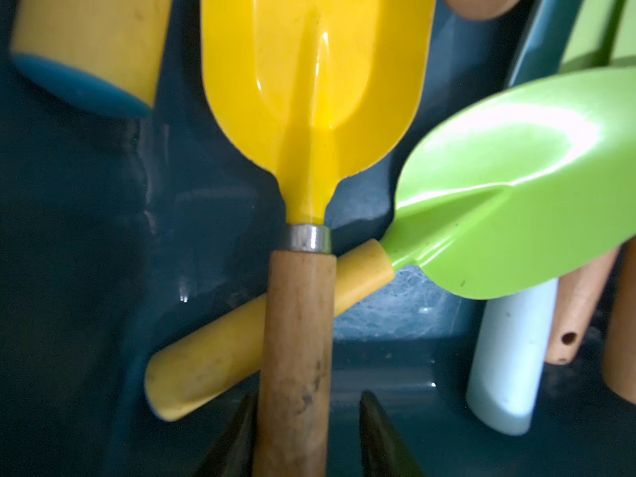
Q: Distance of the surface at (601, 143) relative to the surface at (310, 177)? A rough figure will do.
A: 97 mm
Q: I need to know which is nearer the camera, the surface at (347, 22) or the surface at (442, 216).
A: the surface at (347, 22)
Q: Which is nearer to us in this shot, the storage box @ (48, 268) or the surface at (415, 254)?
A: the storage box @ (48, 268)
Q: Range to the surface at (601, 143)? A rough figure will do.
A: 88 mm
